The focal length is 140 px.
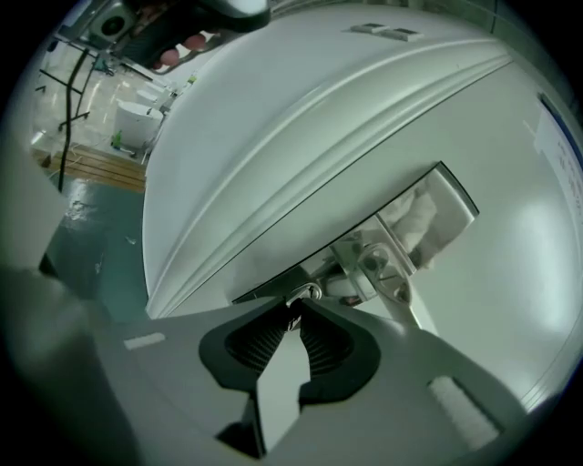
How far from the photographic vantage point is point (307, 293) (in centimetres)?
13.8

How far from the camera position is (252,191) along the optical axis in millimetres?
178

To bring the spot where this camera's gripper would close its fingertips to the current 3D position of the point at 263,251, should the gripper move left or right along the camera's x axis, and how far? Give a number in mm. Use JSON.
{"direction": "left", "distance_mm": 31}

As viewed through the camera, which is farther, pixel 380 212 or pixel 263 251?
pixel 263 251

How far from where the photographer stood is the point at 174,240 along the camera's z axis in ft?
0.950

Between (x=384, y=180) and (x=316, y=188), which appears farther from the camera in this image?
(x=316, y=188)

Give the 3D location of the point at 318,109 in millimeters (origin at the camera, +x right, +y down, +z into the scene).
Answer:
(32, -152, 138)

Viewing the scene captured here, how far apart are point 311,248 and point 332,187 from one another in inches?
2.83

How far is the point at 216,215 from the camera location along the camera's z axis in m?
0.202

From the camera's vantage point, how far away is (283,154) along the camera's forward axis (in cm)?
15.9

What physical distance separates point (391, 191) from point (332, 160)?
72 mm

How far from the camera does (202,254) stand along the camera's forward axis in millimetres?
225

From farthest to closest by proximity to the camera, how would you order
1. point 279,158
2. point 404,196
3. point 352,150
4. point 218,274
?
point 218,274
point 279,158
point 352,150
point 404,196

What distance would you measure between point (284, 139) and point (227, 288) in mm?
238

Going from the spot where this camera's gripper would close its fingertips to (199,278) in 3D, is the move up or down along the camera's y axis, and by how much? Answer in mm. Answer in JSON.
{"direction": "down", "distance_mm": 45}

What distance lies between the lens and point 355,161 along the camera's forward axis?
0.137 metres

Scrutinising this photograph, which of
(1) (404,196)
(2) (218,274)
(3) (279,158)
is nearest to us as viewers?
(1) (404,196)

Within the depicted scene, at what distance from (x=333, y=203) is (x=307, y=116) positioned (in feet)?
0.387

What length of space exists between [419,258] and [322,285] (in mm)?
95

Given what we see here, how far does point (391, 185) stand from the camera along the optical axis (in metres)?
0.118

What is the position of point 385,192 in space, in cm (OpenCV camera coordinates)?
(9.3, -3.9, 12.0)

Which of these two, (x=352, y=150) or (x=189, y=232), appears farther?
(x=189, y=232)

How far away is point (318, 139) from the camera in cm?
14.4

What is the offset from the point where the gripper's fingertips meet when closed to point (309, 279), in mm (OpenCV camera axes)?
(24, -1, 34)

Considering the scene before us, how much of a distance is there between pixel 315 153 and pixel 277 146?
5.1 centimetres

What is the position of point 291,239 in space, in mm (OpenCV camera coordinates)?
(-1, 10, 161)

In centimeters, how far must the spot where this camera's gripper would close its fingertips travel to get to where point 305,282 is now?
4.1
